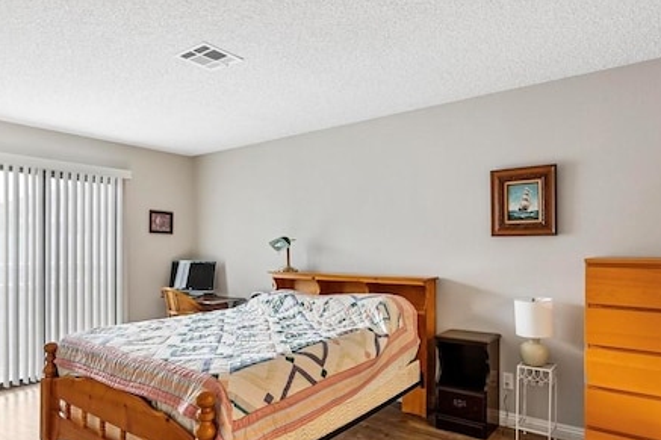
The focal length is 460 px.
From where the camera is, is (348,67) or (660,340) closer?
(660,340)

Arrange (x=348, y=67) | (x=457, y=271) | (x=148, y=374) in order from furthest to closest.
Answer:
(x=457, y=271), (x=348, y=67), (x=148, y=374)

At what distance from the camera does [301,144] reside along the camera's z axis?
486 cm

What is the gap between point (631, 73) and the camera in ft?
10.5

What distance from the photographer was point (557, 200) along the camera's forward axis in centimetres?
341

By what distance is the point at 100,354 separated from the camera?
2.52 m

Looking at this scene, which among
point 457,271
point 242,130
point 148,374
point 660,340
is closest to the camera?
point 148,374

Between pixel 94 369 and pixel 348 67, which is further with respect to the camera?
pixel 348 67

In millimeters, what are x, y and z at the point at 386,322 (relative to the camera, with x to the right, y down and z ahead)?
(399, 757, 3335)

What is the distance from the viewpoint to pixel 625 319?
8.95 feet

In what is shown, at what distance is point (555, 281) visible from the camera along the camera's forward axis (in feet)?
11.1

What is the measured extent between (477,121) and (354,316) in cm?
183

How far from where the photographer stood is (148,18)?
2.36 metres

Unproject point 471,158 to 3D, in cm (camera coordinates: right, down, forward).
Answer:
(112, -49, 380)

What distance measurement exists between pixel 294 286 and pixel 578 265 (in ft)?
8.23

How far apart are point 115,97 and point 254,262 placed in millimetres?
2368

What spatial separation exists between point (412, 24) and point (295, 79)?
1.01 m

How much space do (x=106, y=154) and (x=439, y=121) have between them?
3521 millimetres

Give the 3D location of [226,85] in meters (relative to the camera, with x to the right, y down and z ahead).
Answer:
(-0.78, -0.98, 3.36)

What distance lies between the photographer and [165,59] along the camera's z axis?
9.40 ft

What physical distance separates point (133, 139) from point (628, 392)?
4.83 meters

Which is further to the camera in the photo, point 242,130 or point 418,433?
point 242,130

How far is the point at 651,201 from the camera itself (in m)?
3.09
